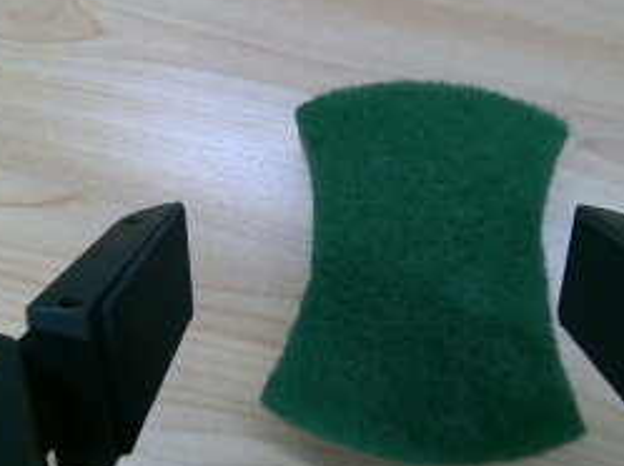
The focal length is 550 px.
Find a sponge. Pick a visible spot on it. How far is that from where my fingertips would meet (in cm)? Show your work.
Where the fingertips would meet: pixel (375, 252), depth: about 11.2 cm
Sponge: pixel (419, 377), depth: about 12.9 cm
Forward = object depth - fingertip depth = 12.9 - 11.2 = 1.7 cm
Right of the fingertips: about 1.2 cm
Down from the fingertips: about 3.1 cm
Total distance = sqrt(forward^2 + right^2 + down^2) = sqrt(1.7^2 + 1.2^2 + 3.1^2) = 3.7 cm
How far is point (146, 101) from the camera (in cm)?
18.8
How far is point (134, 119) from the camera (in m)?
0.187
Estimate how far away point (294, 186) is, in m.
0.176
